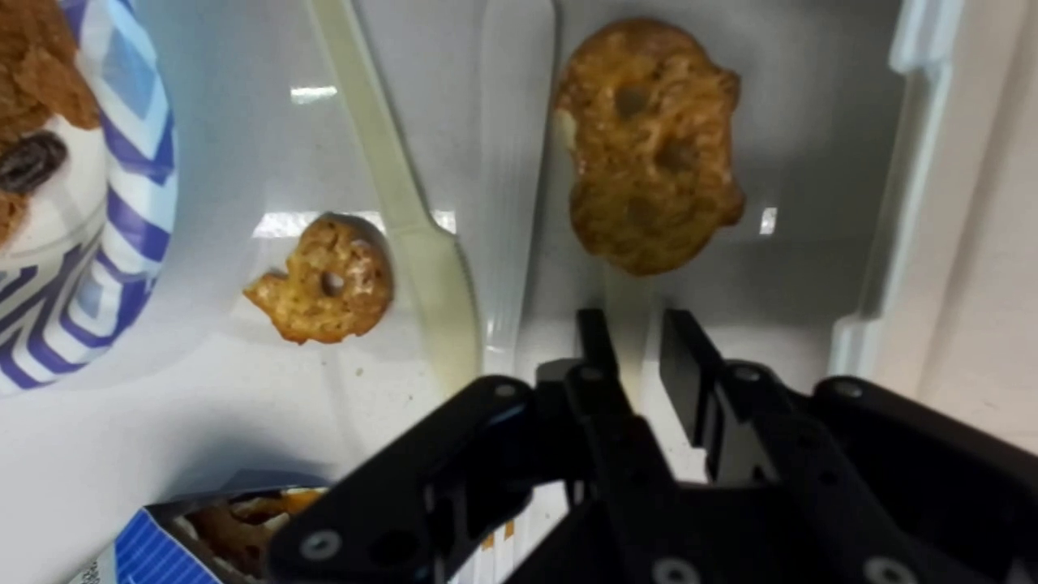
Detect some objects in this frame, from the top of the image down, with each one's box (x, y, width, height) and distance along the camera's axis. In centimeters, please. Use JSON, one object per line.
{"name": "blue patterned paper bowl", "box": [0, 0, 177, 395], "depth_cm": 14.6}
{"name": "pale plastic knife", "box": [310, 0, 170, 397], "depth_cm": 16.6}
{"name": "brown cereal piece", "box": [555, 19, 189, 257], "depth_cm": 13.2}
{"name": "brown cereal piece", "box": [15, 45, 85, 84], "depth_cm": 14.5}
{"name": "dark raisin", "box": [0, 131, 67, 63], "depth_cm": 15.1}
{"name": "brown cereal piece", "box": [0, 191, 28, 55], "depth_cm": 16.0}
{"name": "brown cereal piece", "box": [244, 218, 148, 126], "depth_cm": 17.0}
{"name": "blue cereal box", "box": [70, 471, 255, 113], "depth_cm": 19.5}

